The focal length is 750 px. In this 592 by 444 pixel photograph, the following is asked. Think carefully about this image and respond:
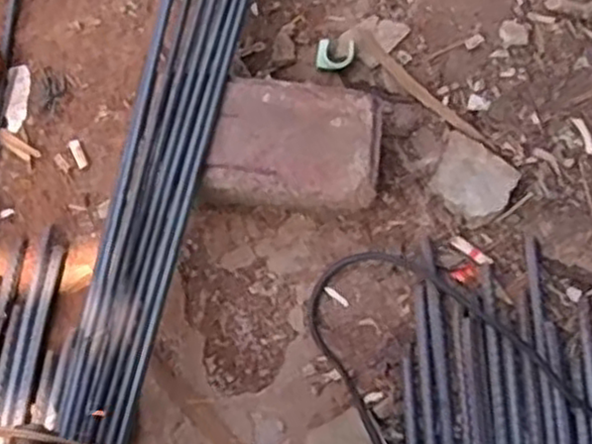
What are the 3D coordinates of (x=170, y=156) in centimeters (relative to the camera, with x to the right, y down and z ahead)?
(-9.9, -5.2, 58.5)

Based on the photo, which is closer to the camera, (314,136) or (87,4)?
(314,136)

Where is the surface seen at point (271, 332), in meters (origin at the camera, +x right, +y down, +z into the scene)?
(-0.020, 0.089, 0.617)

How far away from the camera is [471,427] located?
0.576 metres

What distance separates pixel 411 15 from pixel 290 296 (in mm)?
282

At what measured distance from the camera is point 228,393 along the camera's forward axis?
0.597m

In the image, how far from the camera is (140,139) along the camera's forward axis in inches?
23.33

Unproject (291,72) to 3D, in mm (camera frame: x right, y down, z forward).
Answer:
(-5, -136, 680)

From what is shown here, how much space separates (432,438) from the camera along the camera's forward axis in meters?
0.577

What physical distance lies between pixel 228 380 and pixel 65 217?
0.199 m

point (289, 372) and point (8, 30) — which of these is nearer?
point (289, 372)

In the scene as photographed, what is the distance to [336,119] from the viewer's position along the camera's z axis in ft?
1.979

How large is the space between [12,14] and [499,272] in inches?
19.39

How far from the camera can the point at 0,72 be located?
649 mm

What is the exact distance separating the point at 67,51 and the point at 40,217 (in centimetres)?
15.9

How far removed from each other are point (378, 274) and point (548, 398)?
0.516 ft

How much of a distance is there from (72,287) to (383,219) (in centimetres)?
26.6

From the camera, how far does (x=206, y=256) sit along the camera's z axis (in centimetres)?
63.4

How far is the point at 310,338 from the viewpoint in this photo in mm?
607

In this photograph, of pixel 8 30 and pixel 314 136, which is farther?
pixel 8 30

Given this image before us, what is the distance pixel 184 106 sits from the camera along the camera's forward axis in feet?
1.958
